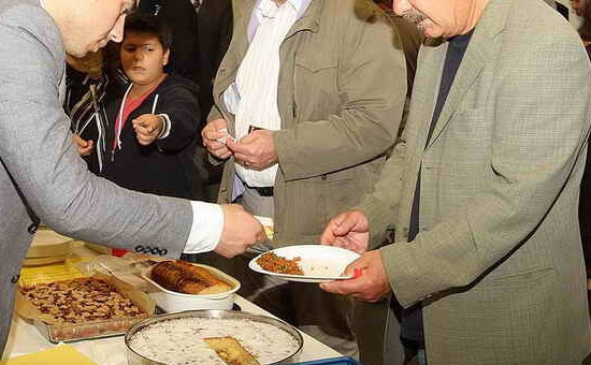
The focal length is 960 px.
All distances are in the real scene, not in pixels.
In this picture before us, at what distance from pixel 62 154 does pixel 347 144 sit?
4.15ft

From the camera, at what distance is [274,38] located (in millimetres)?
2905

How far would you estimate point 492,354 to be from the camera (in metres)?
1.88

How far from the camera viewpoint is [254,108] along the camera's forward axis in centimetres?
292

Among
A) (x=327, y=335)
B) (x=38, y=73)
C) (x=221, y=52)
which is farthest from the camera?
(x=221, y=52)

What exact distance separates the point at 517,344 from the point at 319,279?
405 millimetres

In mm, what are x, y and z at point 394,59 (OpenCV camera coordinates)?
(287, -355, 2770)

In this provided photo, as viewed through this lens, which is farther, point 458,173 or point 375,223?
point 375,223

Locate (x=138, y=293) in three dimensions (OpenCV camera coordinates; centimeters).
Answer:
(-38, 26, 228)

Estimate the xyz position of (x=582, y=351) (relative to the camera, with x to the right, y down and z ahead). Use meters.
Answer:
(0.59, 0.35, 1.98)

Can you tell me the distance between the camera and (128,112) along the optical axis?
131 inches

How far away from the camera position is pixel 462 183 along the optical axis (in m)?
1.85

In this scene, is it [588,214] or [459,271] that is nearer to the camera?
[459,271]

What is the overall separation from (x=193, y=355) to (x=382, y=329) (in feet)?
8.46

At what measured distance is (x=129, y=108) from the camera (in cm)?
334

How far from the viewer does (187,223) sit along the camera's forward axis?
5.75 feet

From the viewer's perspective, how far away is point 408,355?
7.09 feet

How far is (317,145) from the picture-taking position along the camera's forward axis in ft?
8.75

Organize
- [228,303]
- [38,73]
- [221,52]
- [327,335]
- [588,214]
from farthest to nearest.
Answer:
[221,52], [588,214], [327,335], [228,303], [38,73]

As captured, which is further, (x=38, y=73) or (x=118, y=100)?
(x=118, y=100)

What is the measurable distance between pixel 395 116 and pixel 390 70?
134 mm

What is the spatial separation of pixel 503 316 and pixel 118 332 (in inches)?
33.5

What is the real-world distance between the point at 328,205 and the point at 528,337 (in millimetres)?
1026
